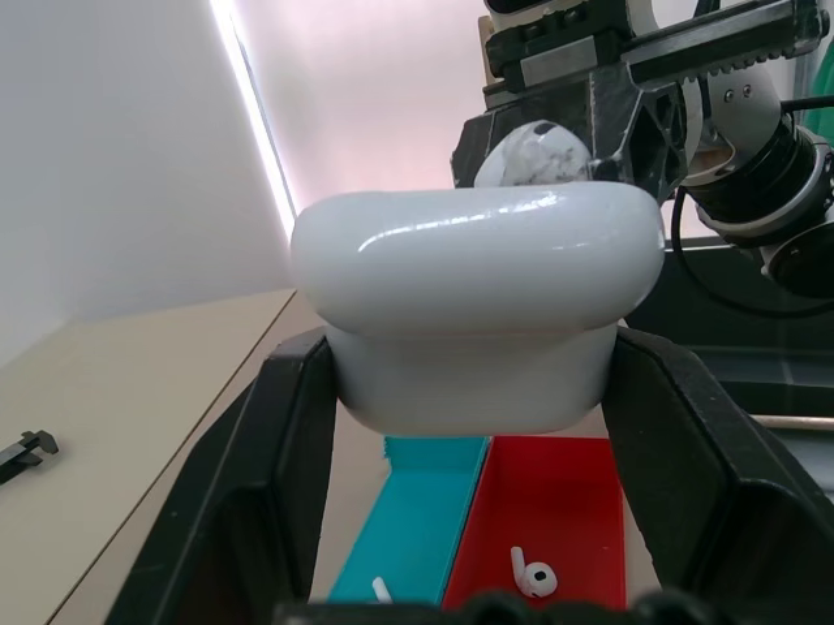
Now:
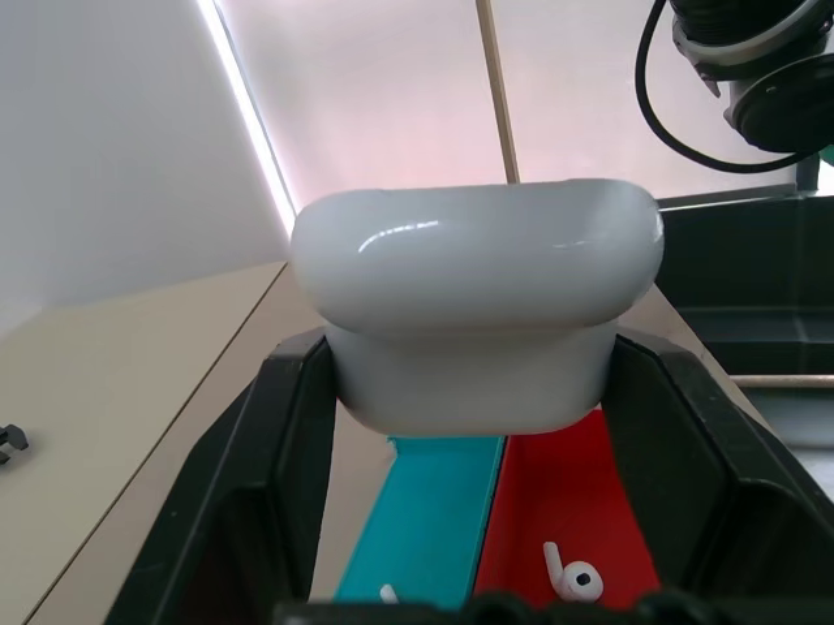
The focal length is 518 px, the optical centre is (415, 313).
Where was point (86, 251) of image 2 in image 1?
[105, 270]
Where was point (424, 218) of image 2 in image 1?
moved
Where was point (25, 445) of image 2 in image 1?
[56, 450]
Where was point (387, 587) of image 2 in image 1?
[380, 584]
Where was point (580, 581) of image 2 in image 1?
[537, 577]
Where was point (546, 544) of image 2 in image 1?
[513, 548]
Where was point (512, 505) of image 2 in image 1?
[487, 515]
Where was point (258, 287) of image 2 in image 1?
[268, 311]
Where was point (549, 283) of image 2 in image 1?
moved
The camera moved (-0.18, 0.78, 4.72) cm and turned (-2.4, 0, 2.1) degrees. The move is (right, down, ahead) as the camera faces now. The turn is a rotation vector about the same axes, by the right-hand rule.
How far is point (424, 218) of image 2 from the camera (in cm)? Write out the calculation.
In image 1: it moved, so can't triangulate
Depth ≈ 7.2 cm
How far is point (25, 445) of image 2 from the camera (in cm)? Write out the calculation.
In image 1: (56, 450)
Lens distortion: small
Without the rotation = (56, 450) rotated by (2.4, 0, -2.1) degrees = (65, 440)
Shift in x = 65 - 25 = 40 px
Pixels from centre = 65 - 415 = -350 px
Depth = (focal length × move right - pixels from centre × move ahead) / shift = (518 × (-0.18) - (-350) × 4.72) / 40 = (-93.24 - (-1652)) / 40 = 1558.76 / 40 = 39.0 cm
